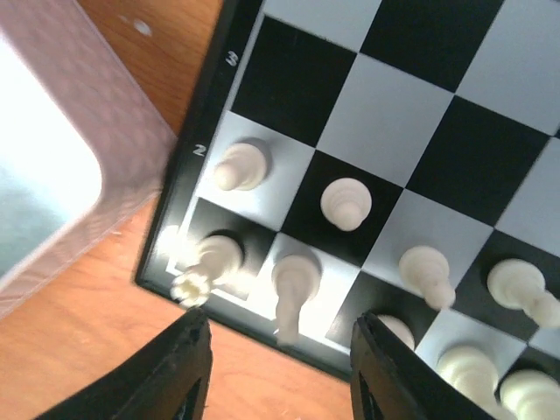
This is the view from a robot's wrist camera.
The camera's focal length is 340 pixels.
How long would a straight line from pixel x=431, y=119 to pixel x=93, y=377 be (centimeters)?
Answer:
approximately 19 centimeters
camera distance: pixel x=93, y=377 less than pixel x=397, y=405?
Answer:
nope
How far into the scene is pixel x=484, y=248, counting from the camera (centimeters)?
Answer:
approximately 11 centimeters
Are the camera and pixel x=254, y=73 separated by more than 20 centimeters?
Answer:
nope
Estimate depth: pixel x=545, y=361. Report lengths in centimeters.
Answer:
approximately 12 centimeters
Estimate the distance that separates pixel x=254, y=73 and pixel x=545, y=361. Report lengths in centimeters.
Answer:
approximately 14 centimeters
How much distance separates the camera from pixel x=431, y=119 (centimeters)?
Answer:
approximately 10 centimeters
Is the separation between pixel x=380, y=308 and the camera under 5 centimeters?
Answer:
nope
